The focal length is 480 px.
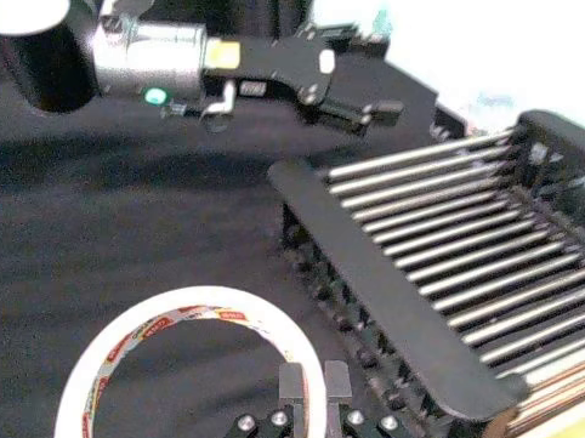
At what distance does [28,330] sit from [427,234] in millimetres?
308

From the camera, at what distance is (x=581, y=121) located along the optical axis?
0.49 m

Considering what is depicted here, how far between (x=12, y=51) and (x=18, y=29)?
0.02 metres

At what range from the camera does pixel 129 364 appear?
299mm

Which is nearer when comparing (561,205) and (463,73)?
(561,205)

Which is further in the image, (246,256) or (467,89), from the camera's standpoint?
(467,89)

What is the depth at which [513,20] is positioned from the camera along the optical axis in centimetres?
54.4

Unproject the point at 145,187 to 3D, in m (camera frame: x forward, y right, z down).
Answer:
(0.469, -0.144, -0.031)

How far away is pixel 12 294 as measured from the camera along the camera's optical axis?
0.35m

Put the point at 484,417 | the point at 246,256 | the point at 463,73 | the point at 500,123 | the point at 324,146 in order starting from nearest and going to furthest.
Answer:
the point at 484,417, the point at 246,256, the point at 500,123, the point at 324,146, the point at 463,73

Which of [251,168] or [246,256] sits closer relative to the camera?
[246,256]

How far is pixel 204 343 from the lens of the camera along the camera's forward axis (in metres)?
0.31

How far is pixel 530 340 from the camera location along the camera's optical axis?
11.93 inches

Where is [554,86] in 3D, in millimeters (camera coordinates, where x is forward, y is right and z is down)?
(512, 282, -143)

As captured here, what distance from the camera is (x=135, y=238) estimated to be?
404 mm

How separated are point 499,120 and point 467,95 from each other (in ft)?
0.17

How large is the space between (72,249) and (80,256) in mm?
14

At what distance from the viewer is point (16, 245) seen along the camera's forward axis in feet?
1.30

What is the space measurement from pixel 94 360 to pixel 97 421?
4.90 inches

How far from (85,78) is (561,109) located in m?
0.47

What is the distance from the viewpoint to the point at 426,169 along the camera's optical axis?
39.1cm

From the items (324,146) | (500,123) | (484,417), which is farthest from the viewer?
(324,146)

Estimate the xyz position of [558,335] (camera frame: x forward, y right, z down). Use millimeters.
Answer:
(312, 177, 78)
